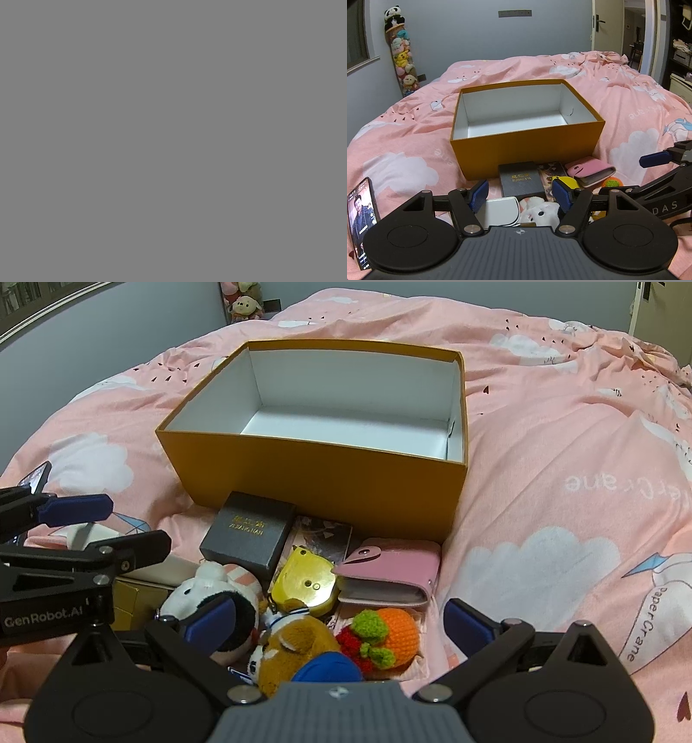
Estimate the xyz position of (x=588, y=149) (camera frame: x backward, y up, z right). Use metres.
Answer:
(-0.345, -0.010, 0.155)

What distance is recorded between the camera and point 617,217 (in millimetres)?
61

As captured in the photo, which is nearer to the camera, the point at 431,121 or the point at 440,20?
the point at 431,121

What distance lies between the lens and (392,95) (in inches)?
53.03

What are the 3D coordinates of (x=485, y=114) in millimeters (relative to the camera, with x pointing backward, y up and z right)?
(-451, 87, -100)

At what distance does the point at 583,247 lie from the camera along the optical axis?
4.9 centimetres

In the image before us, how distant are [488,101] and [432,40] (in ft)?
5.146

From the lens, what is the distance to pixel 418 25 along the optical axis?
3.589ft

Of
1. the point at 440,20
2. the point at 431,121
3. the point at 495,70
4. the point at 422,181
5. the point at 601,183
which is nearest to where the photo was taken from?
the point at 422,181

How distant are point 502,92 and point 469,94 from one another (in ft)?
0.303

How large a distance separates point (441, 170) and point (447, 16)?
175.9 centimetres

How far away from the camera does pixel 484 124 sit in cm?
44.4

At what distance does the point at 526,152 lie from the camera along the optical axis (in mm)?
310

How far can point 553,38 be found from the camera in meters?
1.474

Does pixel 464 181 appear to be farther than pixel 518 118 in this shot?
No

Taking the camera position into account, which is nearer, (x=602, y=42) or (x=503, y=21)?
(x=503, y=21)

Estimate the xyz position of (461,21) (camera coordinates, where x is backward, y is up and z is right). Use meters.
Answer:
(-1.218, 1.291, -0.613)

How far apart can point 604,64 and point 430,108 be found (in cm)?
108.7

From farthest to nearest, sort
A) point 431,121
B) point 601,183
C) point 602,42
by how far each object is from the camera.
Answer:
1. point 602,42
2. point 431,121
3. point 601,183

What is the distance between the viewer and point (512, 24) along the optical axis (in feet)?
4.367

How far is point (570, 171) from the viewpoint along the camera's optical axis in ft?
1.067

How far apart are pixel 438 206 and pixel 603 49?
7.986ft

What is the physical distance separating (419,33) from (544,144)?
6.128ft
